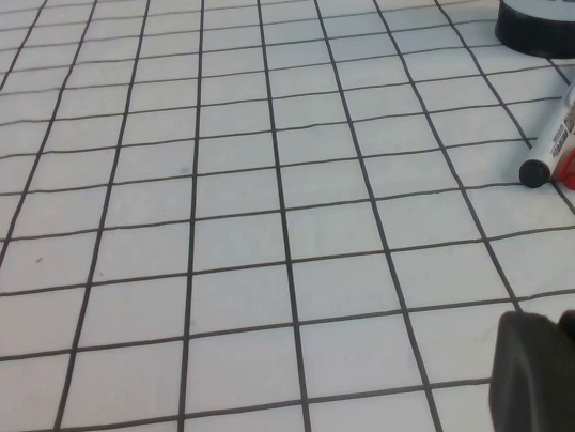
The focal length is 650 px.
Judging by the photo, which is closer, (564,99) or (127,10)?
(564,99)

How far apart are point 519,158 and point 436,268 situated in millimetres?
102

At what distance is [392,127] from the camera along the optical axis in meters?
0.397

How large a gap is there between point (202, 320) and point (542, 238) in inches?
6.54

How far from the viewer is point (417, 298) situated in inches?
11.41

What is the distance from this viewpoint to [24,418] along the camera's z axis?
261mm

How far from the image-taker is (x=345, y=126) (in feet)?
1.320

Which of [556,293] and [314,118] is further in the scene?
[314,118]

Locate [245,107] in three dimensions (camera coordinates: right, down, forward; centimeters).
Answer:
(-2.8, -7.2, 43.1)

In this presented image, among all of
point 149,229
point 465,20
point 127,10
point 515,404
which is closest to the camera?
point 515,404

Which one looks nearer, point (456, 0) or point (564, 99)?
point (564, 99)

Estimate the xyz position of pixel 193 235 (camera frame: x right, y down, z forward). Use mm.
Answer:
(-48, 10, 335)

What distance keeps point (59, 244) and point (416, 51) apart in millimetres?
281

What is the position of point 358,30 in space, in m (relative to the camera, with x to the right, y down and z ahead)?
(0.055, -0.144, 0.505)

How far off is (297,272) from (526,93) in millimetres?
208

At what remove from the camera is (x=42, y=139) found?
420 mm

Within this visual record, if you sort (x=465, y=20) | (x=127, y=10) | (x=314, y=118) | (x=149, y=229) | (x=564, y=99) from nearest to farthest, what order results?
(x=149, y=229), (x=564, y=99), (x=314, y=118), (x=465, y=20), (x=127, y=10)

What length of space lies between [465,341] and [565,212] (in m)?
0.101

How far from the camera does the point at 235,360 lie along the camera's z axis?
27.3 cm

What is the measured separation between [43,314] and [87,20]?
13.41 inches

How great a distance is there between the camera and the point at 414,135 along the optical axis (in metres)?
0.389

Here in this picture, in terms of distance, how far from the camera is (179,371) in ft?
0.889

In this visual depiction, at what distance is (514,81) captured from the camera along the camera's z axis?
426 millimetres
